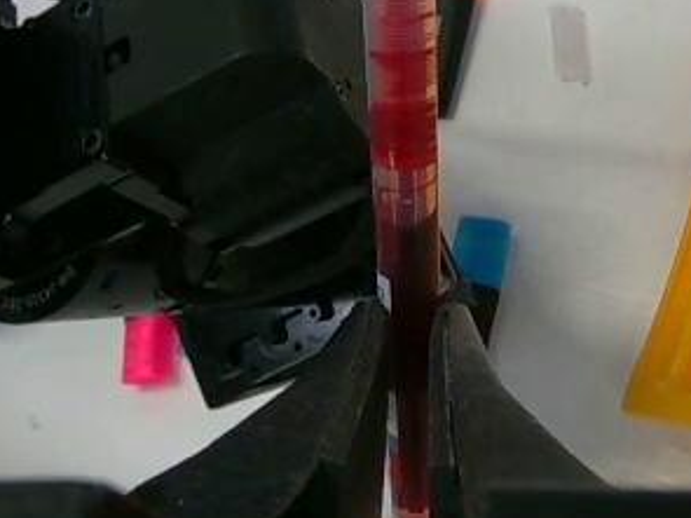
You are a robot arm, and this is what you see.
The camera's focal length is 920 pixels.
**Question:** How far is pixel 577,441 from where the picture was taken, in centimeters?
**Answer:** 38.3 cm

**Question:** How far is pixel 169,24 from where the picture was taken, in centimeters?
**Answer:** 19.8 cm

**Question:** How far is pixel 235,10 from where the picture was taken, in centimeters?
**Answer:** 19.0 cm

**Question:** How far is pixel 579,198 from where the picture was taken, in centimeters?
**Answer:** 41.7 cm

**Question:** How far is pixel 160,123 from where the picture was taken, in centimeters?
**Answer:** 19.9 cm

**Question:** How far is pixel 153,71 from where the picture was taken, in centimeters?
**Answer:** 19.7 cm

